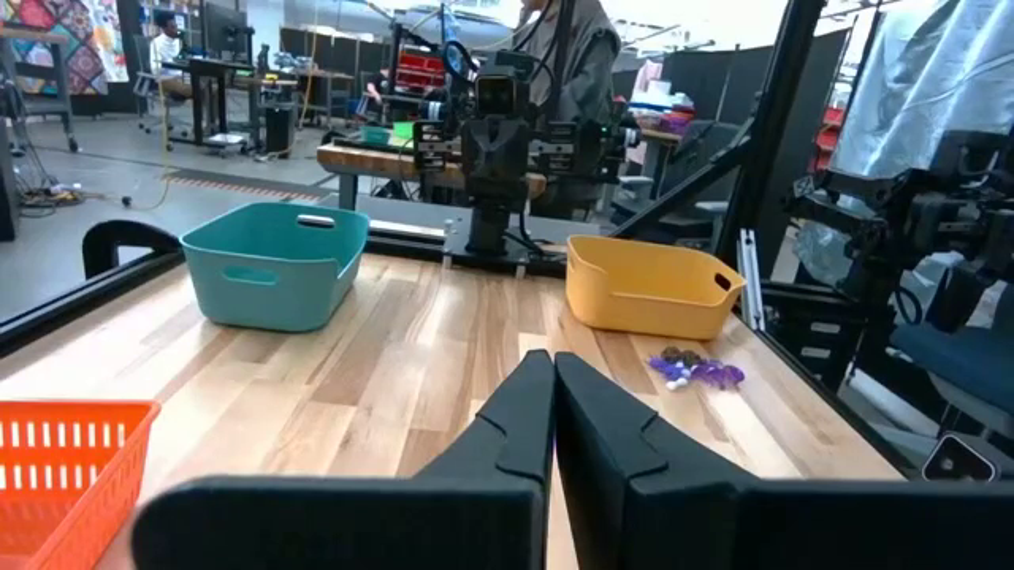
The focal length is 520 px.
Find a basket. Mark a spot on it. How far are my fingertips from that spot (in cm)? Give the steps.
Where the fingertips would meet: pixel (557, 378), depth ≈ 11.0 cm
Basket: pixel (674, 306), depth ≈ 60.1 cm
Ahead = object depth - fingertip depth = 60.1 - 11.0 = 49.1 cm
Right of the fingertips ≈ 18.2 cm
Down from the fingertips ≈ 0.1 cm
Distance = √(ahead² + right² + down²) = √(49.1² + 18.2² + 0.1²) = 52.4 cm
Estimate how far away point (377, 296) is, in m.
0.616
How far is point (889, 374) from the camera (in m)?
2.313
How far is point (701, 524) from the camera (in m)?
0.043
